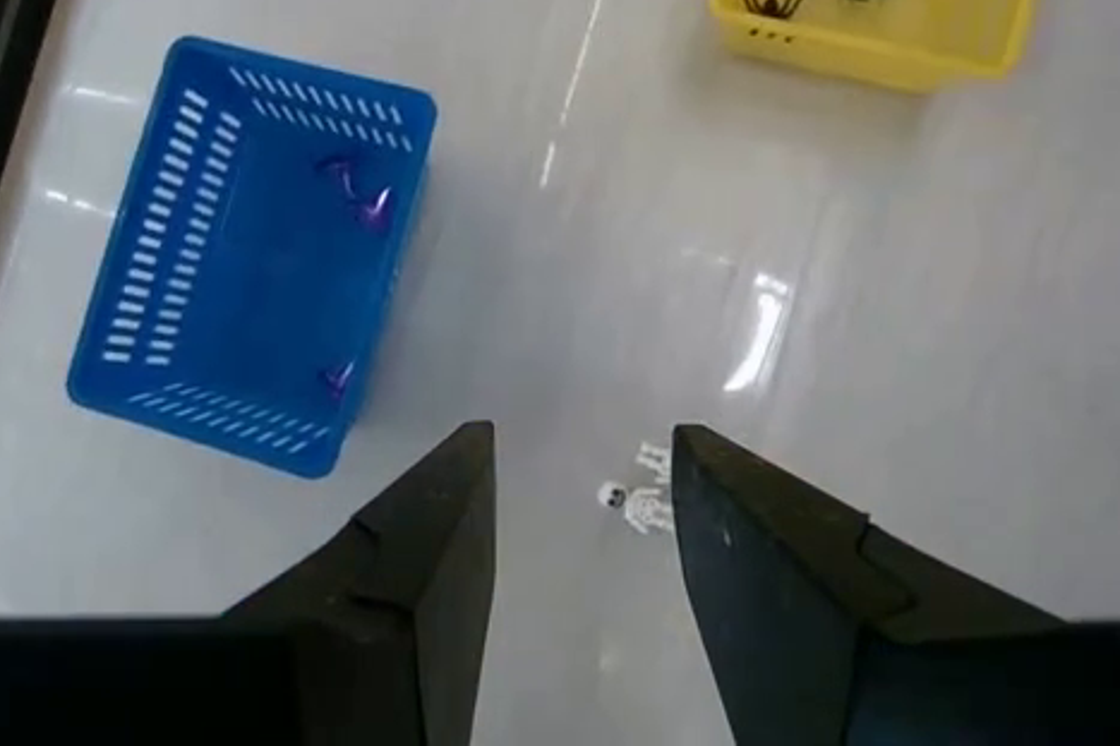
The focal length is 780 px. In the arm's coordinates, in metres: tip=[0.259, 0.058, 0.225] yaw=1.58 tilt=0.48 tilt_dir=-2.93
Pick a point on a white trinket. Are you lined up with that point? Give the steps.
White trinket: at (641, 509)
Where the gripper would land: (596, 430)
Error right in the picture ≈ 0.018 m
Error up in the picture ≈ -0.033 m
Picture right, in the arm's axes = (cos(yaw), sin(yaw)) = (cos(1.58), sin(1.58)) = (-0.009, 1.000)
Picture up, in the arm's axes = (-sin(yaw), cos(yaw)) = (-1.000, -0.009)
Move = error right · picture right + error up · picture up = 0.018 · (-0.009, 1.000) + (-0.033) · (-1.000, -0.009) = (0.033, 0.018) m
Target = tip + move = (0.259, 0.058) + (0.033, 0.018) = (0.292, 0.076) m
Distance to move = √(0.033² + 0.018²) = 0.038 m
Lined up (within 0.02 m)? 0.038 ≥ 0.02, so no
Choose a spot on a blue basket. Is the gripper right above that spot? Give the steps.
Blue basket: at (257, 243)
Where the gripper would land: (596, 430)
Error right in the picture ≈ -0.152 m
Error up in the picture ≈ 0.085 m
Picture right, in the arm's axes = (cos(yaw), sin(yaw)) = (cos(1.58), sin(1.58)) = (-0.009, 1.000)
Picture up, in the arm's axes = (-sin(yaw), cos(yaw)) = (-1.000, -0.009)
Move = error right · picture right + error up · picture up = -0.152 · (-0.009, 1.000) + 0.085 · (-1.000, -0.009) = (-0.084, -0.153) m
Target = tip + move = (0.259, 0.058) + (-0.084, -0.153) = (0.175, -0.095) m
Distance to move = √((-0.084)² + (-0.153)²) = 0.175 m
Lined up (within 0.02 m)? 0.175 ≥ 0.02, so no
